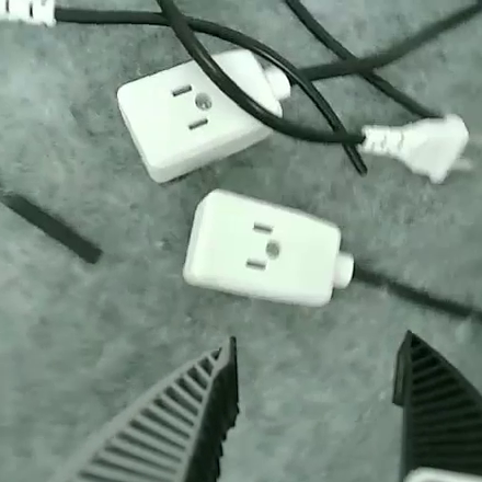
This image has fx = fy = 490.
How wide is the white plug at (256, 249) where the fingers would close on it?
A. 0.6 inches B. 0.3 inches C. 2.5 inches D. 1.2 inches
D. 1.2 inches
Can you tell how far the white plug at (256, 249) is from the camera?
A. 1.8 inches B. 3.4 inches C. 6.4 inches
C. 6.4 inches
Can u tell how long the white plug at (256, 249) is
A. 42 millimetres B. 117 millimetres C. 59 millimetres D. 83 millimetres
C. 59 millimetres
